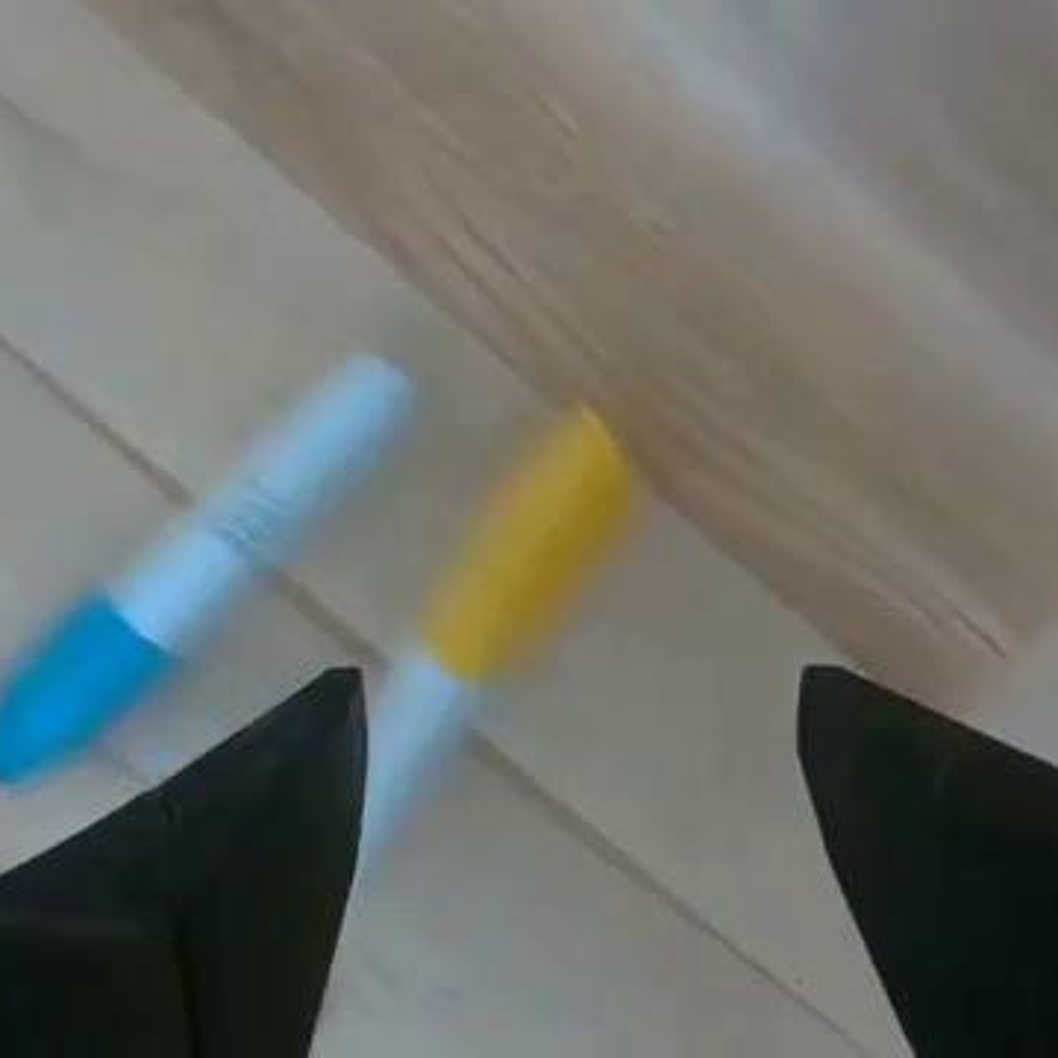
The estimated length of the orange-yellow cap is 3.7 cm.
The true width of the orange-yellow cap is 1.6 cm.
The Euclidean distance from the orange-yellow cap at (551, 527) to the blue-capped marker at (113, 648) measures 6.3 cm.
